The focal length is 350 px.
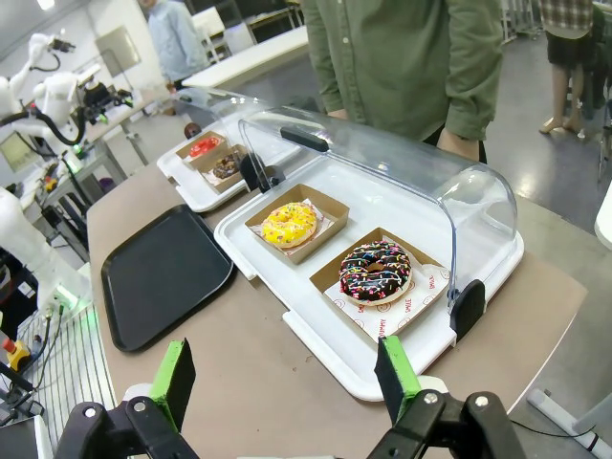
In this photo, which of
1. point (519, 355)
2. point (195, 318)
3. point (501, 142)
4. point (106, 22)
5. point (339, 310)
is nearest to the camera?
point (519, 355)

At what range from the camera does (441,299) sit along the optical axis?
0.405m

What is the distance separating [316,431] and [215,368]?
0.559ft

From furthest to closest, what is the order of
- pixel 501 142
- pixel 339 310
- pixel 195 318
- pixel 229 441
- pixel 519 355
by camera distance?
1. pixel 501 142
2. pixel 195 318
3. pixel 339 310
4. pixel 229 441
5. pixel 519 355

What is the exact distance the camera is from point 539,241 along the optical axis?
1371 mm

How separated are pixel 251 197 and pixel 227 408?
447mm

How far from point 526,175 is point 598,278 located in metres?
0.790

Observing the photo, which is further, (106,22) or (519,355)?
(106,22)

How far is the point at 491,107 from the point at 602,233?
1.013ft

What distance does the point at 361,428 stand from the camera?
1.073 ft

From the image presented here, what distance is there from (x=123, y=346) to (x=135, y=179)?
0.694m

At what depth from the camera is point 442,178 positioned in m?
0.290

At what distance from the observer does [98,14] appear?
3.607 m

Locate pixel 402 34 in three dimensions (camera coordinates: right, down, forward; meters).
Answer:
(0.177, -0.374, 0.549)

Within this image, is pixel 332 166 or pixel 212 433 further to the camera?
pixel 332 166

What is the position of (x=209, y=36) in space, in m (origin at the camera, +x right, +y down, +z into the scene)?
(-1.135, -2.347, 3.488)

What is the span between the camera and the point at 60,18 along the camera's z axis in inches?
131.50

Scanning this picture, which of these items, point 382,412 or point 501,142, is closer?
point 382,412

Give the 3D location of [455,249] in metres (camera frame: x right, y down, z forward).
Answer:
(0.132, 0.011, 0.286)

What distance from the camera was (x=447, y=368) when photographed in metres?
0.345

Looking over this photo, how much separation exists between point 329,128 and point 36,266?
89.5 centimetres

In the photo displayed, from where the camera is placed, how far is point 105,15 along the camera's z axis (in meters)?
3.674

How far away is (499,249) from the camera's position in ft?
1.174
